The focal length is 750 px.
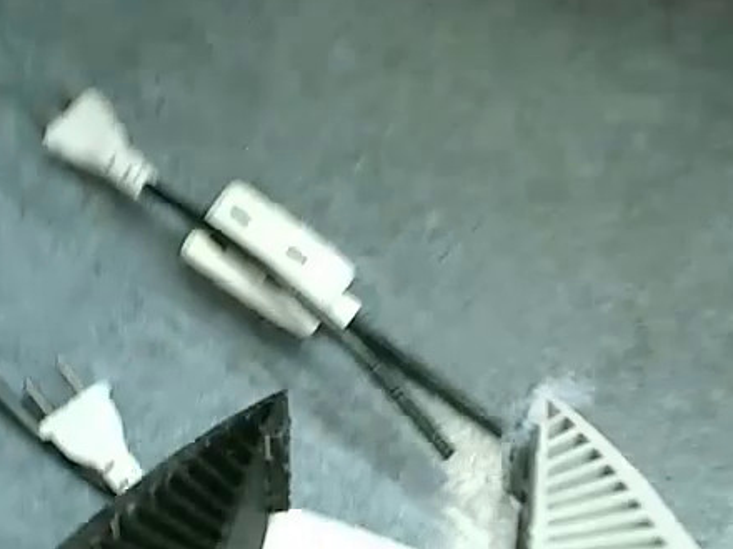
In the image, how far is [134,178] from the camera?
0.241m

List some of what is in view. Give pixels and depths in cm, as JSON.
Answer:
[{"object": "loose two-prong plug", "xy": [87, 430], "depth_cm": 23.3}]

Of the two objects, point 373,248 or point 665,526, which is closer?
point 665,526

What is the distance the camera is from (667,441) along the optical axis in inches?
9.70

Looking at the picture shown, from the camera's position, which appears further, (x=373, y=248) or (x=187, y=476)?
(x=373, y=248)

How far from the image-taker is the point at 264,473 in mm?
113

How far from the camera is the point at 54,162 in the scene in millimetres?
251

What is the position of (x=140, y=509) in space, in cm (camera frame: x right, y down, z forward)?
(-2.9, 3.0, 9.5)

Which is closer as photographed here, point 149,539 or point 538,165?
point 149,539

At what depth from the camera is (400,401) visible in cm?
24.0

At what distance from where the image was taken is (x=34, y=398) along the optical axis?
9.40 inches

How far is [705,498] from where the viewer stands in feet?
0.803

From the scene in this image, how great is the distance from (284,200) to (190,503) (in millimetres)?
163

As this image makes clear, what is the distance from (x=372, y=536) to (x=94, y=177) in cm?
14.8

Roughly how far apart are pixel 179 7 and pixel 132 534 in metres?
0.214

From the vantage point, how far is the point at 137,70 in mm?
258

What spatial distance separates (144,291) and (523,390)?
0.423ft

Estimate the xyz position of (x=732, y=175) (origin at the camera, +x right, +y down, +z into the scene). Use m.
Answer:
(0.121, -0.033, 0.260)
